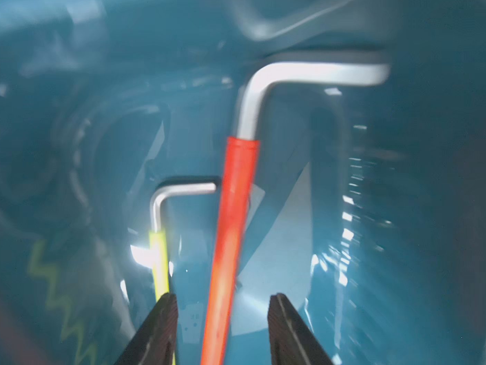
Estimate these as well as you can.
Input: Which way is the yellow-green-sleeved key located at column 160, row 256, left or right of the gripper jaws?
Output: In the photo, the yellow-green-sleeved key located at column 160, row 256 is found to the left of the gripper.
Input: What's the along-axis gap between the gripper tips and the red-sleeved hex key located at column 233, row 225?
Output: The approach depth from the fingertips to the red-sleeved hex key located at column 233, row 225 is about 27 mm.
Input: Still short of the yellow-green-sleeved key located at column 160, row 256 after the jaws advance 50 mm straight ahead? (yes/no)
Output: no
